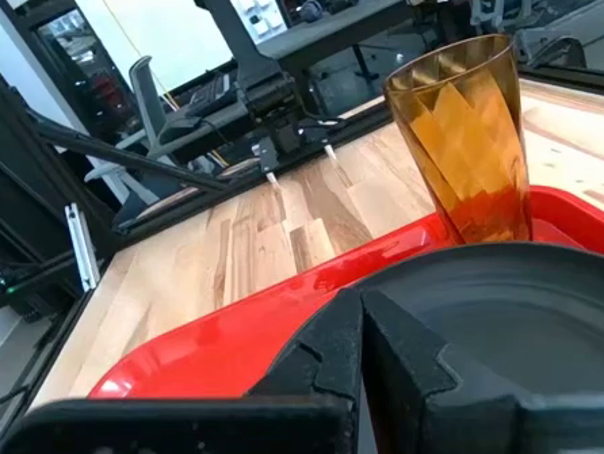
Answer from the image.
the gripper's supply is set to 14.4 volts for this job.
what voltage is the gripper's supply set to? 14.4 volts
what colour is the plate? the plate is dark grey, close to black.
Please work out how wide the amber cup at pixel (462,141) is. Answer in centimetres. 7.6
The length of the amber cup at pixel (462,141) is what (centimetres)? 14.9
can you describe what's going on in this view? a dark gripper is reaching over a tray on a wooden table, with a round plate and a see-through cup in front of it. the view is tilted, and behind the table there's a workspace with a chair, some desks and black framing.
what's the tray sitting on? the tray is sitting on the wooden table.
